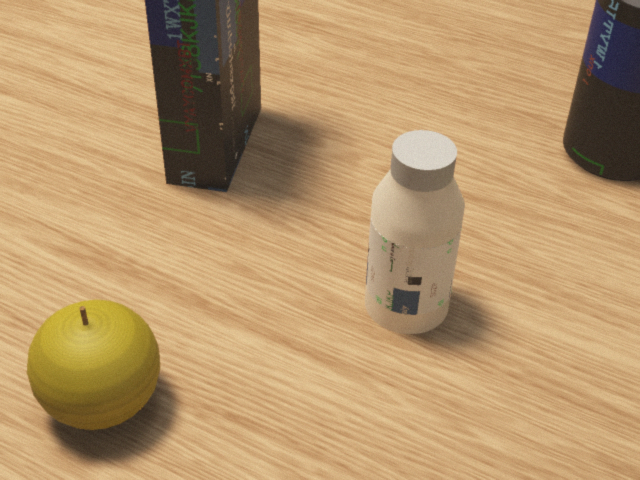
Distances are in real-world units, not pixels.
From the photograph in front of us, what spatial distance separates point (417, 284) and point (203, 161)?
0.163m

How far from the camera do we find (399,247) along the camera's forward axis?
45.7 centimetres

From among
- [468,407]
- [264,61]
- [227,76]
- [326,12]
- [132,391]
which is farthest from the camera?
[326,12]

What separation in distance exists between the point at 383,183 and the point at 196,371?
0.132 m

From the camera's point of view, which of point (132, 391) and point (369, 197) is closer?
point (132, 391)

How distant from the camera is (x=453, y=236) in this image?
0.459 metres

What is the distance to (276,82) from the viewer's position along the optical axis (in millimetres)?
664

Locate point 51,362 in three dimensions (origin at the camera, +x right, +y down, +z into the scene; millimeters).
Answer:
(-117, 53, 416)

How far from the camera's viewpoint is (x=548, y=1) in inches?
29.69

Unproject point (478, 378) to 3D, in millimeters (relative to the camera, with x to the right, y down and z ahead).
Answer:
(79, 69, 476)

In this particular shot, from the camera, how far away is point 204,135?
1.801 feet

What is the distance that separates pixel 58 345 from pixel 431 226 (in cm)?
17.7

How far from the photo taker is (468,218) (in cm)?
56.3

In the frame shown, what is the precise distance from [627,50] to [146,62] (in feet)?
1.084

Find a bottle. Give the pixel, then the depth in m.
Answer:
(414, 235), 0.449 m

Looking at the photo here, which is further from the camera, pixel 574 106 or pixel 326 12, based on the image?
pixel 326 12

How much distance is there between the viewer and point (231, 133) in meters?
0.565

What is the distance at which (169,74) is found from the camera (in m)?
0.525
